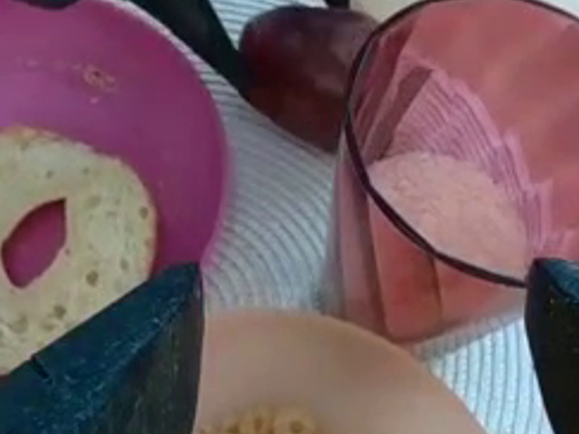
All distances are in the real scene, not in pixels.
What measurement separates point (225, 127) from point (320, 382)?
12.0 cm

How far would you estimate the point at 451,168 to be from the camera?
28.1 cm

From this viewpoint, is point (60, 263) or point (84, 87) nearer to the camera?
point (60, 263)

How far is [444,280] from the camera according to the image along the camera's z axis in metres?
0.19

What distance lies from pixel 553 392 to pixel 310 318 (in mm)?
171

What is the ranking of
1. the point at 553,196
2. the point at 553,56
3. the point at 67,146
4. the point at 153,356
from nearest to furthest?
the point at 153,356
the point at 553,56
the point at 553,196
the point at 67,146

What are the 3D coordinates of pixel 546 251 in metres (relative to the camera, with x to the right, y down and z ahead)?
(0.085, 0.011, 0.252)

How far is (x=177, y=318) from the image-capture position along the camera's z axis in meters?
0.09

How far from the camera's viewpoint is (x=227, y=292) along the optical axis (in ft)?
1.11

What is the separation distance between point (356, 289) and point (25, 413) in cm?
18.9

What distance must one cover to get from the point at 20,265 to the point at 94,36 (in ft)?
0.39

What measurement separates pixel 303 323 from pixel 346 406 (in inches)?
1.90

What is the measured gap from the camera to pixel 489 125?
10.22 inches

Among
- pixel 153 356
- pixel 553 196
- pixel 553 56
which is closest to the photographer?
pixel 153 356

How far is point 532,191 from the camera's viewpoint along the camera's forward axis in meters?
0.26

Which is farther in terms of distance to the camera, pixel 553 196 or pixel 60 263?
pixel 60 263

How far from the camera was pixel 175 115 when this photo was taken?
35.7 cm

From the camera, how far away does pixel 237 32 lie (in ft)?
1.30

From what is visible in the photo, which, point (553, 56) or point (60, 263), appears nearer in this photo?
point (553, 56)

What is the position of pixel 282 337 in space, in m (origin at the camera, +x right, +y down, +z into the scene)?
(-0.002, 0.042, 0.273)

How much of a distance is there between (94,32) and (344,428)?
0.21m

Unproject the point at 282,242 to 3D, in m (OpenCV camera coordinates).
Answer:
(-0.003, 0.011, 0.352)

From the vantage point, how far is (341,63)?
0.33m
